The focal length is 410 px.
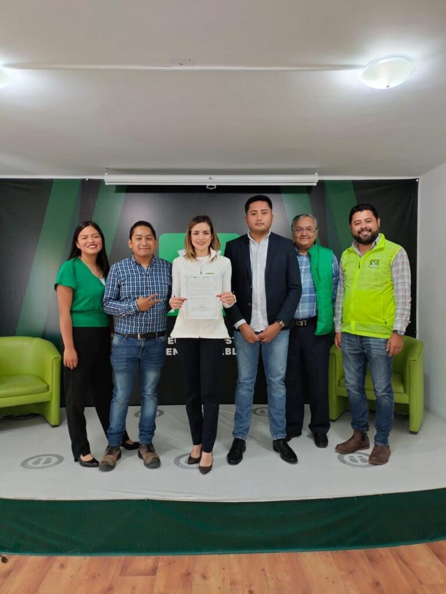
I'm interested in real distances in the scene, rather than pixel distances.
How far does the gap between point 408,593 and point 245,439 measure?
1.29 m

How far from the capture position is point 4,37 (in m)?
1.72

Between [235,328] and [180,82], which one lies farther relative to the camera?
[235,328]

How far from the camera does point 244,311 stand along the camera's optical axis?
8.82 ft

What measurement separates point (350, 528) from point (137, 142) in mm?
2895

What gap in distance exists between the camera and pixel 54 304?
13.4 feet

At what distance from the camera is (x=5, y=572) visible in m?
1.98

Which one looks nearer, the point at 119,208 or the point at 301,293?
the point at 301,293

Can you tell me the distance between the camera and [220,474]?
2496mm

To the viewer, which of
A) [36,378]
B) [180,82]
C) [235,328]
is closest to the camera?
[180,82]

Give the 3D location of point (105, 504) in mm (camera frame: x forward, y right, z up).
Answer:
(2172, -628, -1112)

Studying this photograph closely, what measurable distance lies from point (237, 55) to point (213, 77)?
238 mm

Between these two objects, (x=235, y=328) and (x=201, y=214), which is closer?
(x=235, y=328)

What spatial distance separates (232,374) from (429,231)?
7.76 feet

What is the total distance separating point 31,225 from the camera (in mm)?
4062

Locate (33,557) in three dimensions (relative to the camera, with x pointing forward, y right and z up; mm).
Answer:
(2104, -978, -1350)

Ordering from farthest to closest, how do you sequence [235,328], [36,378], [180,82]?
[36,378] > [235,328] > [180,82]

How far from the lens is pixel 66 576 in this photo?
6.37 feet

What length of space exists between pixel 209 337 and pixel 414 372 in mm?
1810

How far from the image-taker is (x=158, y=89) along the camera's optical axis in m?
2.20

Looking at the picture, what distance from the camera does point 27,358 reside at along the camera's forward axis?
3758 millimetres

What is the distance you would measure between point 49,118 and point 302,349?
2318 millimetres

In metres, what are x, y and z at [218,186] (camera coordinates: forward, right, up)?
(4.04, -0.05, 1.10)
